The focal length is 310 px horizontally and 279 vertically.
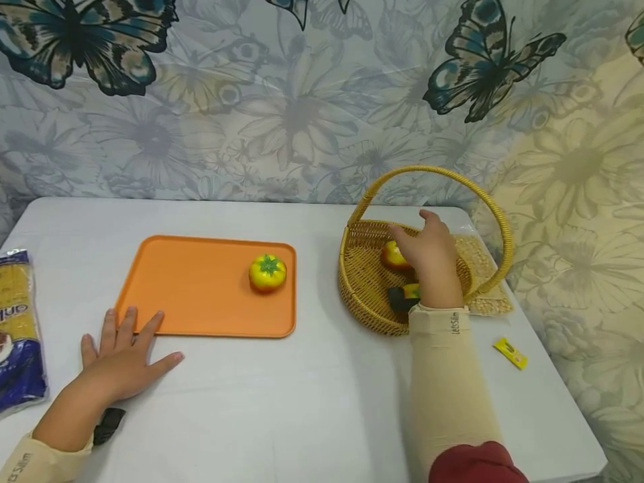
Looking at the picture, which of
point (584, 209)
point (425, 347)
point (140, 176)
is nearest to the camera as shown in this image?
point (425, 347)

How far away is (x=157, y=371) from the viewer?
45.3 cm

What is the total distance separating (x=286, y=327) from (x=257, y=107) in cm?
42.4

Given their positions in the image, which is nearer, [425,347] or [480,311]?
[425,347]

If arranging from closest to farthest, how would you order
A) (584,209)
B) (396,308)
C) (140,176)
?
(396,308)
(584,209)
(140,176)

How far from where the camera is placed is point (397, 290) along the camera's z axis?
49.9 centimetres

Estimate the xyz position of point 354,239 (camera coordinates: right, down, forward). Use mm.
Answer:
(69, -4, 681)

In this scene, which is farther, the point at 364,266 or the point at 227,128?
the point at 364,266

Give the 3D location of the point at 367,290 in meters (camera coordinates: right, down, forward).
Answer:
(0.087, 0.108, 0.618)

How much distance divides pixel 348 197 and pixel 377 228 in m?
0.136

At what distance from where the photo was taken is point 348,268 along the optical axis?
64.8 centimetres

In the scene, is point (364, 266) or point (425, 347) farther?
point (364, 266)

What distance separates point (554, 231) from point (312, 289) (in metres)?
0.477

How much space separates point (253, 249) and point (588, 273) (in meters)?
0.610

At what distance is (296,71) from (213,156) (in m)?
0.243

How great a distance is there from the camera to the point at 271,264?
1.830 ft

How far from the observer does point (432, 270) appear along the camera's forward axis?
0.428m

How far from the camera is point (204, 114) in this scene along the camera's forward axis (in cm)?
52.9

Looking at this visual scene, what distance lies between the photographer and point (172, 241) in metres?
0.605

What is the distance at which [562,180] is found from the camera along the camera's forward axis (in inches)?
24.30

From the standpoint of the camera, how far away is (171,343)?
500 millimetres

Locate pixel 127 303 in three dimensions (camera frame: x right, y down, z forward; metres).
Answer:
(-0.333, 0.118, 0.522)

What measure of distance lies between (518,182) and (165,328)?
75.7cm
